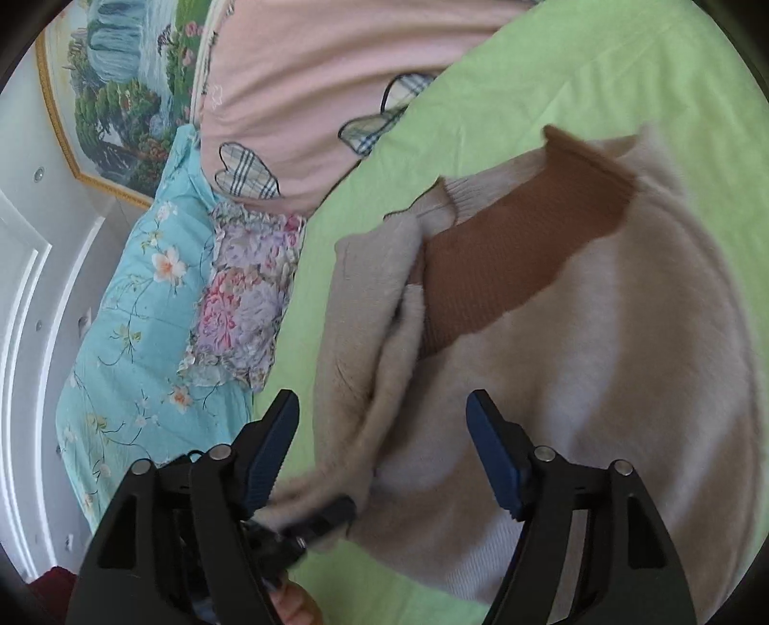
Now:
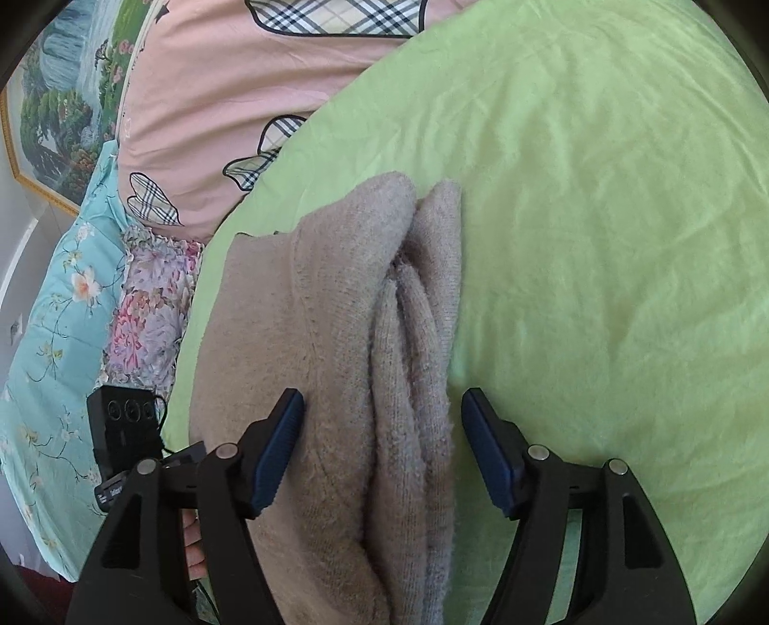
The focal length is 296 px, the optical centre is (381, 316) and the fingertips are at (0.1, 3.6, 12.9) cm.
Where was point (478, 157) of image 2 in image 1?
[665, 107]
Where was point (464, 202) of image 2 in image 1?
[671, 142]
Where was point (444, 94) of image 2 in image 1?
[607, 51]
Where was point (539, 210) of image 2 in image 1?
[733, 153]
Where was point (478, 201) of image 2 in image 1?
[681, 144]
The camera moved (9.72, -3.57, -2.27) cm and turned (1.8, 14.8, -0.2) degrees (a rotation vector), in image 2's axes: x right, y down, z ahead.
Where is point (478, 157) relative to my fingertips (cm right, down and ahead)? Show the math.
In image 1: (665, 107)
Lens distortion: too large to triangulate
Estimated depth ≈ 14.8 cm
Right of the camera ≈ 5.7 cm
Down from the camera ≈ -9.3 cm
From the fingertips = (right, down, depth) − fingertips = (5.7, -9.3, 14.8) − (0.1, 3.6, 12.9) = (5.6, -12.9, 1.9) cm
If I closed now, would that point be between the fingertips? no
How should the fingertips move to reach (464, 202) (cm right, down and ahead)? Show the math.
In image 1: (671, 142)
Lens distortion: too large to triangulate
Estimated depth ≈ 15.1 cm
Right of the camera ≈ 4.6 cm
Down from the camera ≈ -6.3 cm
From the fingertips = (right, down, depth) − fingertips = (4.6, -6.3, 15.1) − (0.1, 3.6, 12.9) = (4.5, -9.9, 2.2) cm
If I closed now, would that point be between the fingertips? no
